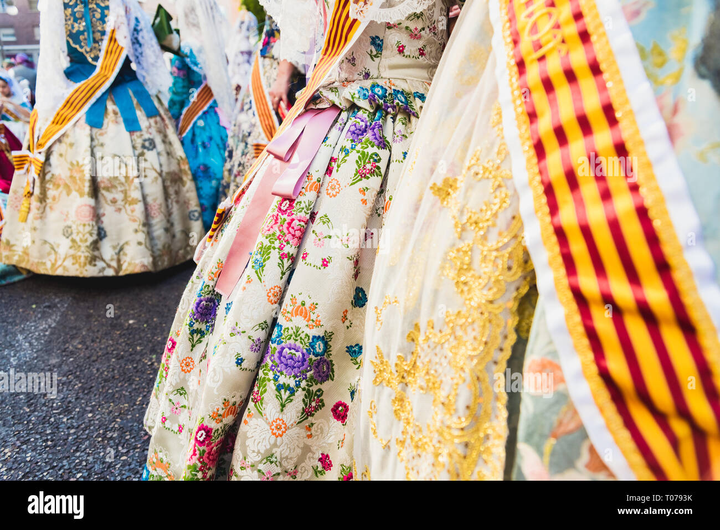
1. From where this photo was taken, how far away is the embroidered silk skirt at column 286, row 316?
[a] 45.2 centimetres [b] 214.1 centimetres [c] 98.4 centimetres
c
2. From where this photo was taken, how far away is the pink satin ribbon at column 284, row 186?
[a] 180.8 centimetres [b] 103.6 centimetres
b
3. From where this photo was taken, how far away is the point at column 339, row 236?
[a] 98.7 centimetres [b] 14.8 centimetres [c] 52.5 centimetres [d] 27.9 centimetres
a
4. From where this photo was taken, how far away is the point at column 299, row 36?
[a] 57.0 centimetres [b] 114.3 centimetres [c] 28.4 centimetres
b
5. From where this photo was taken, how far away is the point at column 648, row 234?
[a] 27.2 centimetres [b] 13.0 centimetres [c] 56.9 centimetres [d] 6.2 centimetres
c
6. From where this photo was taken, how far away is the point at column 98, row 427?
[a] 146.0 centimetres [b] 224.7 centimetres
a
